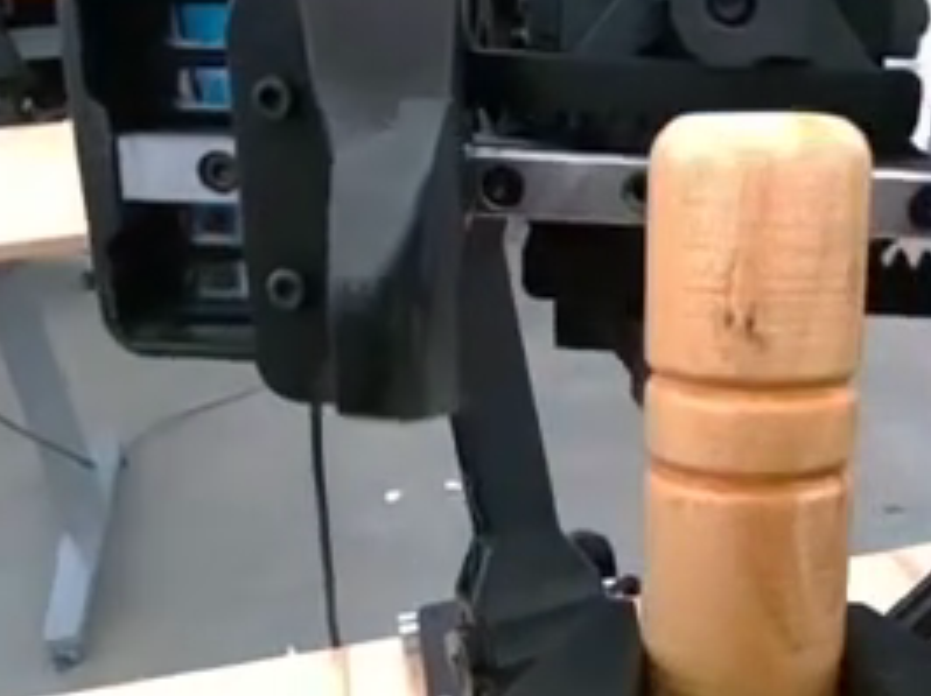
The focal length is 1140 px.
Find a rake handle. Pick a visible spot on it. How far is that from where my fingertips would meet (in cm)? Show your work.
Where the fingertips would meet: pixel (737, 666), depth ≈ 11.0 cm
Rake handle: pixel (754, 529), depth ≈ 8.7 cm
Ahead = object depth - fingertip depth = 8.7 - 11.0 = -2.3 cm
Right of the fingertips ≈ -0.1 cm
Down from the fingertips ≈ -1.4 cm
Straight-line distance = sqrt(ahead^2 + right^2 + down^2) = sqrt((-2.3)^2 + (-0.1)^2 + (-1.4)^2) = 2.7 cm
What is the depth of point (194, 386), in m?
2.895
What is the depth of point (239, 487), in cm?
249.7
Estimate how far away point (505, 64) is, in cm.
16.0
